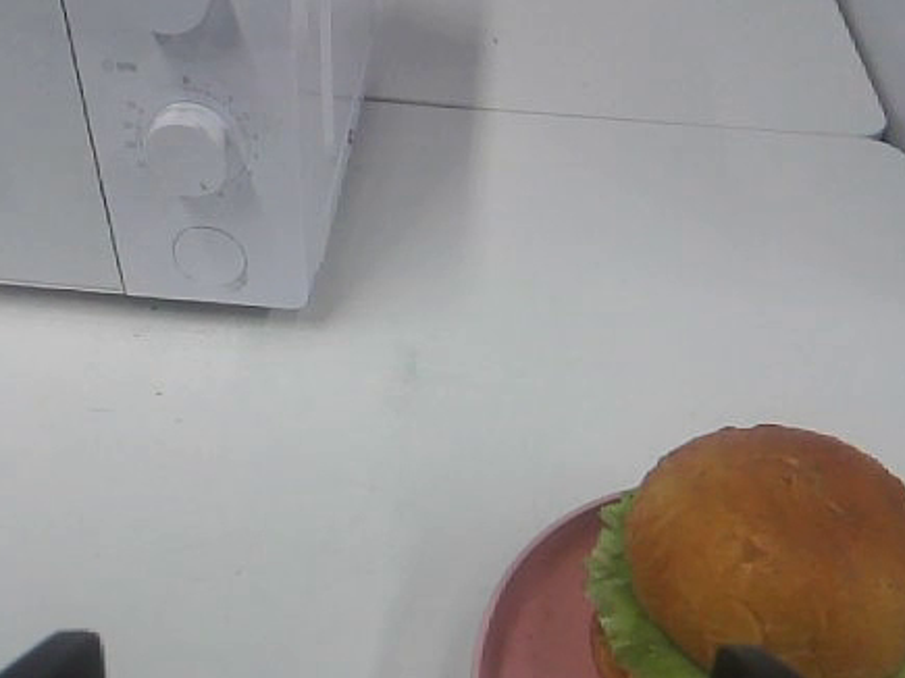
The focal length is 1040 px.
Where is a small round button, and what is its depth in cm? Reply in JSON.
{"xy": [211, 258], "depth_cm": 49.5}
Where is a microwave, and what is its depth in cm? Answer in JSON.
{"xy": [127, 136], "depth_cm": 44.9}
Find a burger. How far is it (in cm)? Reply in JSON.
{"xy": [774, 539], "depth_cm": 31.3}
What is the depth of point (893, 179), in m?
0.628
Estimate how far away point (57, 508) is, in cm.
44.4
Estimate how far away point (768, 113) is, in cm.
67.6
